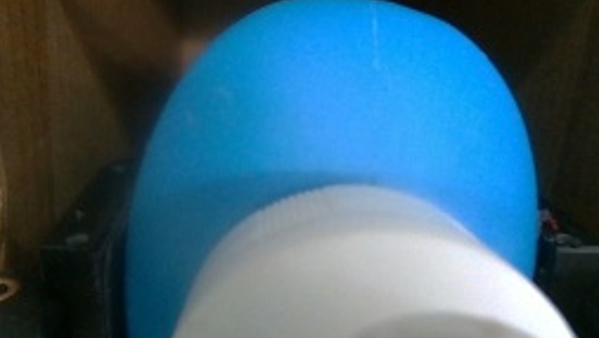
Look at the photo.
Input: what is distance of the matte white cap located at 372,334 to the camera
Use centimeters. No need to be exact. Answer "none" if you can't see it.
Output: 5 centimetres
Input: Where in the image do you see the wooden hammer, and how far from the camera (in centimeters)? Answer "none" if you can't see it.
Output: none
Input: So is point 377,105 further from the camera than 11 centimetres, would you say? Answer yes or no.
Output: no
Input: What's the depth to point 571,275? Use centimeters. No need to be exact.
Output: 8 centimetres
